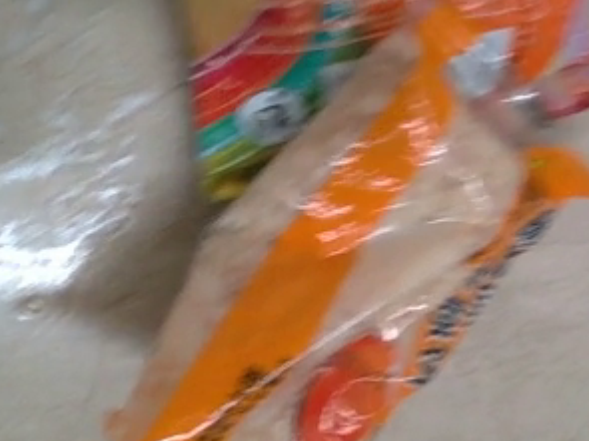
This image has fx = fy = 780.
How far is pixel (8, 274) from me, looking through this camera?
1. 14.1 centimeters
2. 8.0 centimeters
1. 14.1 centimeters
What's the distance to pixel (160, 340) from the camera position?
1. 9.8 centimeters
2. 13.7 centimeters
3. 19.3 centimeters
2. 13.7 centimeters
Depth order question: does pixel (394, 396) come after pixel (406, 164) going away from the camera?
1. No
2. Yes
2. Yes
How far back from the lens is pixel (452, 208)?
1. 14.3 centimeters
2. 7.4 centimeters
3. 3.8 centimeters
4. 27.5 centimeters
1. 14.3 centimeters
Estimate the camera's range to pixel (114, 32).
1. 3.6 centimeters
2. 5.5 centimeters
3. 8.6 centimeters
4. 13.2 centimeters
4. 13.2 centimeters
